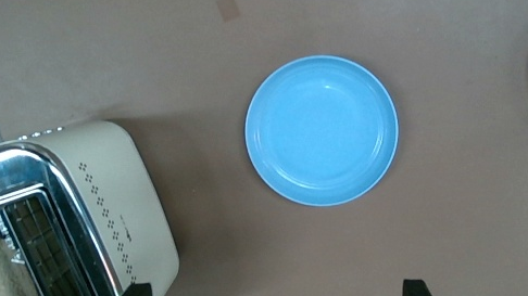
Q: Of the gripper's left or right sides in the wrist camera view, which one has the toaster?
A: left
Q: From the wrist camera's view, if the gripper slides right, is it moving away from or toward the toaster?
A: away from
